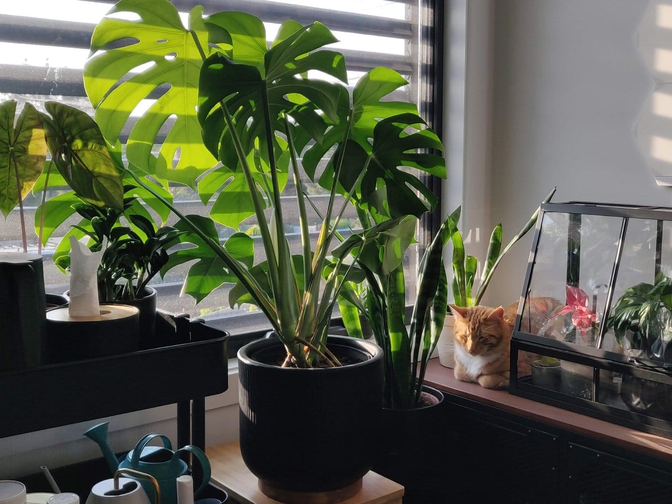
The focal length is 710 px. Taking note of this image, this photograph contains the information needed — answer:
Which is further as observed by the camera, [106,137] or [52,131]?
[106,137]

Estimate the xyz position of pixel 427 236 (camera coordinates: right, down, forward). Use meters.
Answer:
(0.31, -0.05, 2.39)

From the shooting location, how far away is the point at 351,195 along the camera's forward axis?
167cm

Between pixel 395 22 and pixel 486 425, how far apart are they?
127cm

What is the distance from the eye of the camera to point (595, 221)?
1.75m

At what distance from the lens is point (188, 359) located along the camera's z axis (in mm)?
1298

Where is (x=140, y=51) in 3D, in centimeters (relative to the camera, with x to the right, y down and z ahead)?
(-38, -39, 142)

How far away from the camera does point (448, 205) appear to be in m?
2.39

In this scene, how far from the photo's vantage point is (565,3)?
83.4 inches

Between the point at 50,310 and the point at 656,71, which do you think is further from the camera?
the point at 656,71

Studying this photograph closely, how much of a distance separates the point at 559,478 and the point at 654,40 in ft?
3.87

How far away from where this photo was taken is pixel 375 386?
146 cm

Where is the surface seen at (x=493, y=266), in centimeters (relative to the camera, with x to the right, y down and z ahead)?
(45, 4, 203)

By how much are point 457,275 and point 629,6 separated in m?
0.90

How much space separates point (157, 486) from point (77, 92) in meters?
0.95

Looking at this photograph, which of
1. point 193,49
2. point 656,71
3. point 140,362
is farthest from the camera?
point 656,71

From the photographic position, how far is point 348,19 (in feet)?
7.02

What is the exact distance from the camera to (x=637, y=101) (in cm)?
195

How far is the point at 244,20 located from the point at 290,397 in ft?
2.38

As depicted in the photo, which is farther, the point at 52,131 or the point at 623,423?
the point at 623,423

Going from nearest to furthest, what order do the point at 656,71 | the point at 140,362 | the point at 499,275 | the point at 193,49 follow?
the point at 140,362
the point at 193,49
the point at 656,71
the point at 499,275

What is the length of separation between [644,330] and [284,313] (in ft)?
2.62

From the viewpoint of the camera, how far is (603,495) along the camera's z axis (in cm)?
156
